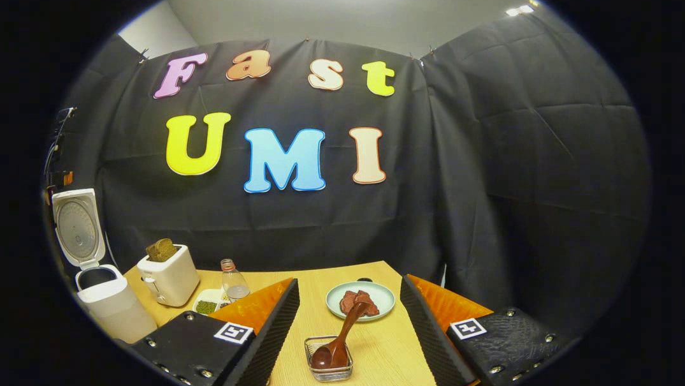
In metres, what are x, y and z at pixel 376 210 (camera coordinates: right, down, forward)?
(0.157, 0.091, 0.948)

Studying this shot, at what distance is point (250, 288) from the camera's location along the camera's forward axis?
579 mm

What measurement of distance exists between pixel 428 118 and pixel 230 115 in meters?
0.987

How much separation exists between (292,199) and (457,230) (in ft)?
2.359

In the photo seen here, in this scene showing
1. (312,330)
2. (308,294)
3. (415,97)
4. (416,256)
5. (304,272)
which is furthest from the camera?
(415,97)

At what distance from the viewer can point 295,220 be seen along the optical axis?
864mm

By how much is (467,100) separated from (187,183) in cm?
138.3

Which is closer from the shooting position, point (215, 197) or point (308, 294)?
point (308, 294)

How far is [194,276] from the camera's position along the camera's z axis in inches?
20.60

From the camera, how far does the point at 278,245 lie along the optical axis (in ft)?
2.769

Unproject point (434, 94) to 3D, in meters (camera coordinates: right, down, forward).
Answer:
(0.521, -0.644, 0.970)

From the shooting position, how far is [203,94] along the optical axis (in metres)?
0.711

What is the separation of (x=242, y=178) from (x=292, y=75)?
61.6cm

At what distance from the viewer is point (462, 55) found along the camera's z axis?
72.3 cm

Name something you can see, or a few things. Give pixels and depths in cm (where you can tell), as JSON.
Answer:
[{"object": "pale green plate", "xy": [385, 298], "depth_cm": 50.5}, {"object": "toaster", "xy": [169, 275]}, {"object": "wire chopstick holder", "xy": [329, 359]}, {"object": "white rice cooker", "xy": [104, 298]}, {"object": "wooden worktop", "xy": [383, 368]}, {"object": "small clear bottle", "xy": [234, 281]}]

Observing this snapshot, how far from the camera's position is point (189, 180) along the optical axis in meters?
0.731

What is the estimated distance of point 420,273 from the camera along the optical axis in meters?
0.860
